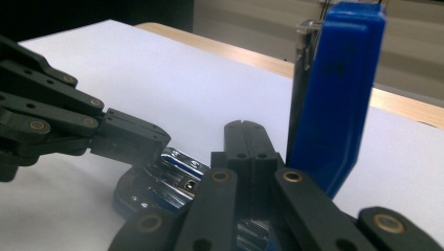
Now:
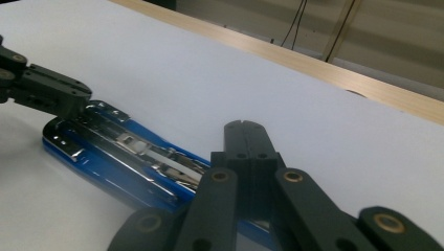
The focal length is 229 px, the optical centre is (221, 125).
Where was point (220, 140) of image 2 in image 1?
hidden
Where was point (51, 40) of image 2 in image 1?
[97, 73]
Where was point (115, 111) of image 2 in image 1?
[193, 159]
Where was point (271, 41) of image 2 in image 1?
[285, 62]
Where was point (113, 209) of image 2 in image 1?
out of view
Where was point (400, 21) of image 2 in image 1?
[417, 40]
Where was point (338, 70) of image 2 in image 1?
[395, 97]
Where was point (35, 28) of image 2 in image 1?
[78, 61]
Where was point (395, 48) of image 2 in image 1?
[413, 66]
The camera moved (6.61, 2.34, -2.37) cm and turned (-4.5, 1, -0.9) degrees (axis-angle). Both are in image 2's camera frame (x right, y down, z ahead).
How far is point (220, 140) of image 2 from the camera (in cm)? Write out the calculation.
In image 1: hidden, so can't triangulate
Depth by eye ≈ 20.3 cm
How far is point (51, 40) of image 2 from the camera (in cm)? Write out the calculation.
In image 1: (97, 73)
Lens distortion: small
Corrected for the turn = (97, 73) rotated by (4.5, -1, 0.9) degrees = (90, 51)
Parallax in x = 90 − 51 = 39 px
Pixels from centre = 90 − 221 = -131 px
Depth = (focal length × move right − pixels from centre × move ahead) ÷ parallax = (229 × 6.61 − (-131) × (-2.37)) ÷ 39 = (1513.69 − 310.47) ÷ 39 = 1203.22 ÷ 39 = 30.9 cm
